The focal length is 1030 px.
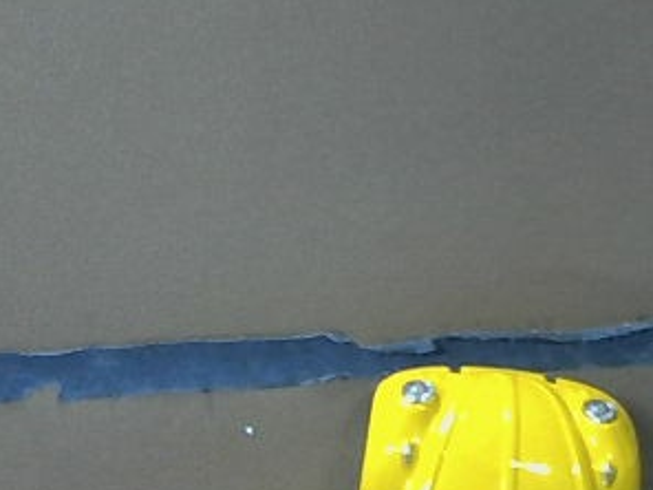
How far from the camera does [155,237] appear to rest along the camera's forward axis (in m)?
0.19

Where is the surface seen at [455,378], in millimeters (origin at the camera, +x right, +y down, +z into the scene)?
(23, 23, 178)

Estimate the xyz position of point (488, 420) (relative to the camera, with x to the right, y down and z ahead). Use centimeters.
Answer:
(2.7, 2.9, 16.9)

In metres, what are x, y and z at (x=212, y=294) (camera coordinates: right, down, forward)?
(-0.021, 0.009, 0.193)

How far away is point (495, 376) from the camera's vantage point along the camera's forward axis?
176 mm

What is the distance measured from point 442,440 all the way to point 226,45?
0.08 m

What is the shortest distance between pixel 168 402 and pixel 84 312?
23 mm

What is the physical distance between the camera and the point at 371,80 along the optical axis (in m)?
0.19

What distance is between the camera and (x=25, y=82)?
196 mm

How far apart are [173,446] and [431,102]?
79 mm

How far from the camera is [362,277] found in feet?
0.63

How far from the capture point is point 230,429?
0.19 metres

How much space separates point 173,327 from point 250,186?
0.03m

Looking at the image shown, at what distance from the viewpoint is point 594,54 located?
190 millimetres

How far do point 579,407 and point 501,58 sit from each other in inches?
2.62

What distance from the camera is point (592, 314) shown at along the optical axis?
189 mm

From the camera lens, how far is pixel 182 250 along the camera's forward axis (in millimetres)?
193

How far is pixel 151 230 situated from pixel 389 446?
6.0 cm
